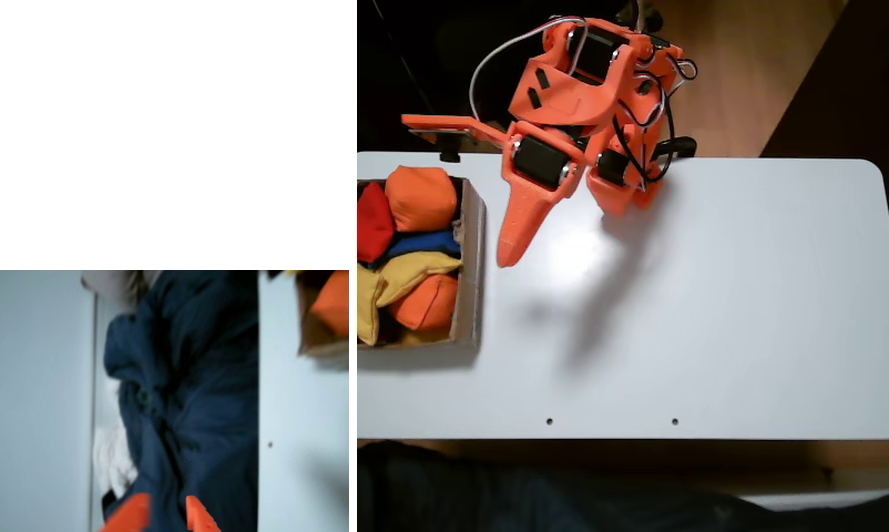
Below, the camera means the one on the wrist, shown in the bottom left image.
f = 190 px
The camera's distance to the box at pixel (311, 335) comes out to 17.3 centimeters.
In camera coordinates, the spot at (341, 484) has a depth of 21.2 centimeters.
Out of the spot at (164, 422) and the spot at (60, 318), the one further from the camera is the spot at (60, 318).
